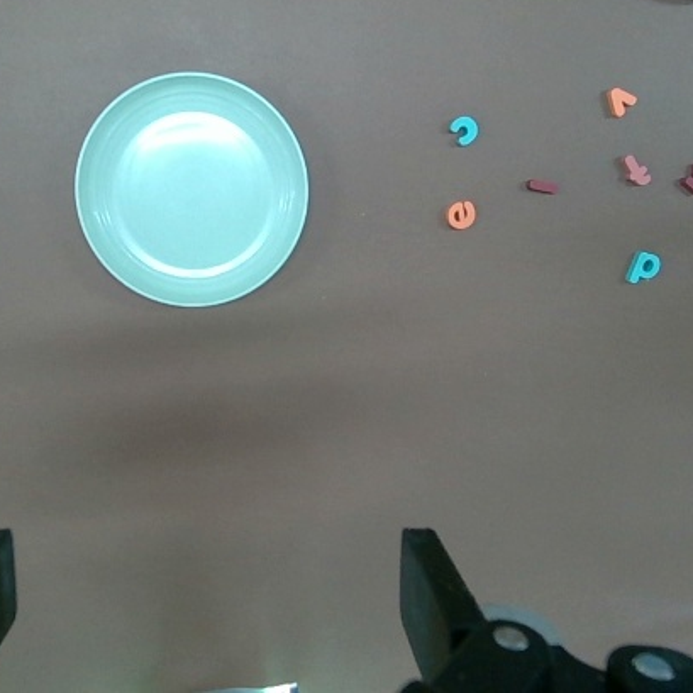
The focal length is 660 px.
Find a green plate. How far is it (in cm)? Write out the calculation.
Location: (190, 188)
Edges: (75, 190), (309, 190)
Size in pixels = 309 − 75 = 234 px
Physical size ≈ 19.9 cm
Depth = focal length × physical size ÷ size in pixels = 660 × 19.9 ÷ 234 = 56.1 cm
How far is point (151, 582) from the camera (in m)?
0.65
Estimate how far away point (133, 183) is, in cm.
57.3
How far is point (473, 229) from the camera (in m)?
0.61
